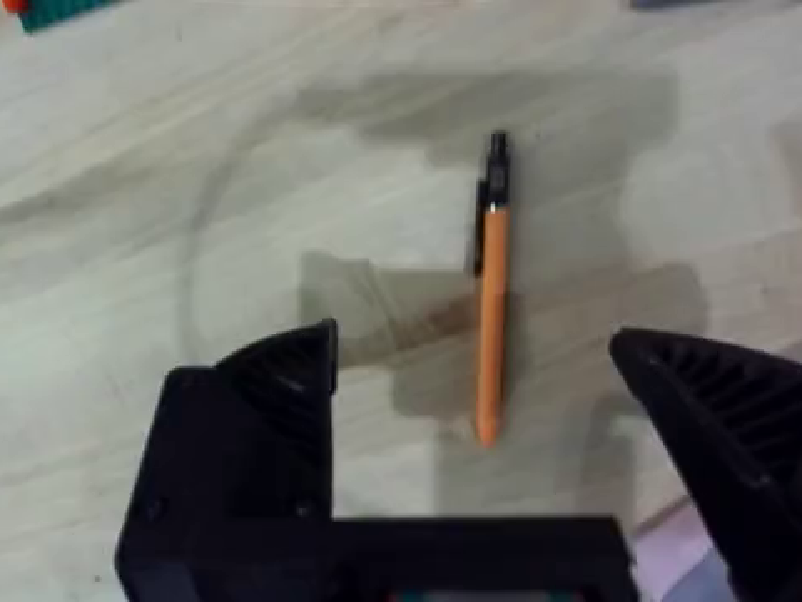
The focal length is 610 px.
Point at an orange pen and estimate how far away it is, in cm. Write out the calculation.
Pixel: (493, 198)
Edge pixels: (488, 447), (494, 134)
Apparent size = √((494 − 488)² + (447 − 134)²) = 313 px
True size ≈ 15.0 cm
Distance = focal length × true size / apparent size = 610 × 15.0 / 313 = 29.2 cm
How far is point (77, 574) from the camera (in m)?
0.357
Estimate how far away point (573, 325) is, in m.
0.292
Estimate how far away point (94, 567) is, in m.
0.355
